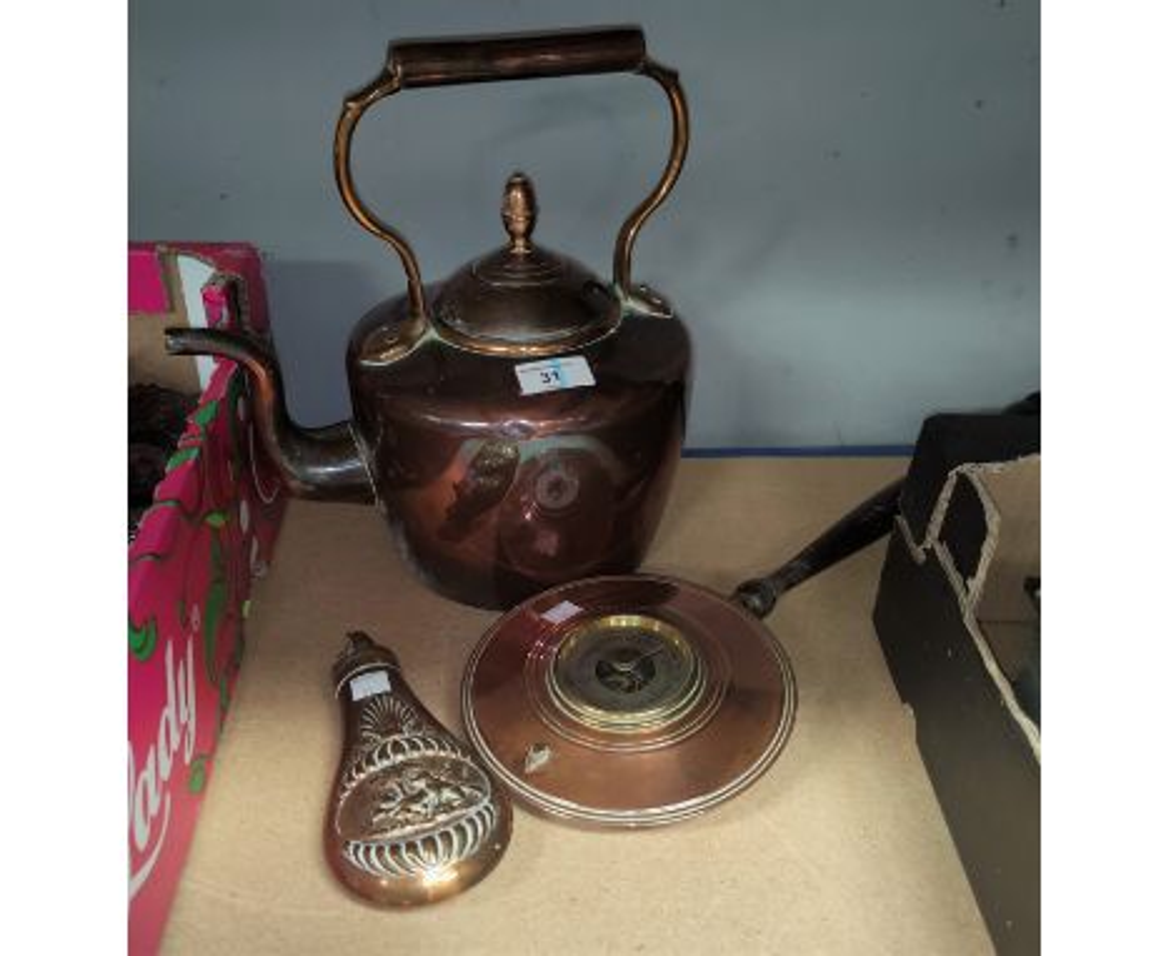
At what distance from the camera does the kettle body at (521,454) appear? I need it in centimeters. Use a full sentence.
From where the picture was taken, the kettle body at (521,454) is about 85.0 cm away.
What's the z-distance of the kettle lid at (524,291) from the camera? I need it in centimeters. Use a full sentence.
The camera depth at the kettle lid at (524,291) is 87.1 cm.
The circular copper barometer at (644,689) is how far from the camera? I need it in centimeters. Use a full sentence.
The camera sees the circular copper barometer at (644,689) at a depth of 84.9 cm.
